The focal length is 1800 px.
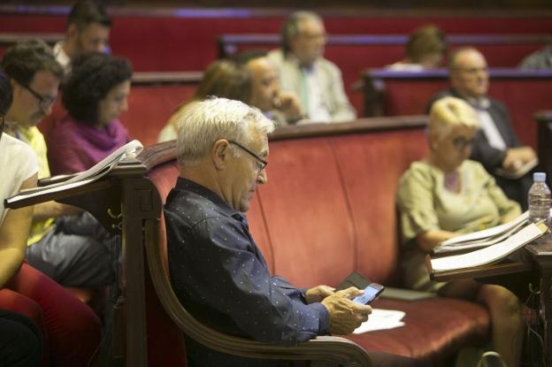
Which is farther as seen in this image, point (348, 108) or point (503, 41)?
point (503, 41)

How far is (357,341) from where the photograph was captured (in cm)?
557

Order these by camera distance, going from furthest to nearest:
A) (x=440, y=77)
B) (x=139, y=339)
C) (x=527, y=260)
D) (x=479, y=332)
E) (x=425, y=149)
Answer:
(x=440, y=77) → (x=425, y=149) → (x=479, y=332) → (x=527, y=260) → (x=139, y=339)

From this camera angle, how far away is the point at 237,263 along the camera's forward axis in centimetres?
425

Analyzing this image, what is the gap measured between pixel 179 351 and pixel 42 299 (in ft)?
2.51

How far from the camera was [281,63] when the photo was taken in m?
11.2

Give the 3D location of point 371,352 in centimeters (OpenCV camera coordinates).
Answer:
(27, 48, 506)

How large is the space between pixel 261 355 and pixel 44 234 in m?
2.08

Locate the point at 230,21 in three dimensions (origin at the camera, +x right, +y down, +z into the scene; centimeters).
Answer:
(-34, -121, 1350)

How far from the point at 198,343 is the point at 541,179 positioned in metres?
1.82

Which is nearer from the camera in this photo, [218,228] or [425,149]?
[218,228]

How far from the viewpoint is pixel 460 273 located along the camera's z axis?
5008 millimetres

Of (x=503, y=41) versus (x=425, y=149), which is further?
(x=503, y=41)

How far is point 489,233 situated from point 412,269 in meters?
1.45

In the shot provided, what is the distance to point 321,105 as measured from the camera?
1130 cm

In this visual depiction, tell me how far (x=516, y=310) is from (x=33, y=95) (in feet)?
6.11

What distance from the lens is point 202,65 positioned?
44.2ft

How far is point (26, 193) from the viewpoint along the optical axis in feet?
14.4

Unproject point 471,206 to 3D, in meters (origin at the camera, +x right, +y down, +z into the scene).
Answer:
(0.78, 0.09, 7.23)

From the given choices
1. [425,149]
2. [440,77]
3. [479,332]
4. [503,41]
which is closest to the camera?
[479,332]

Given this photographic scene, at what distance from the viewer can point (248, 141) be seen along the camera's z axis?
454cm

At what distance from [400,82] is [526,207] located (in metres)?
1.97

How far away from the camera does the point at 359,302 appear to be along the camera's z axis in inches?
190
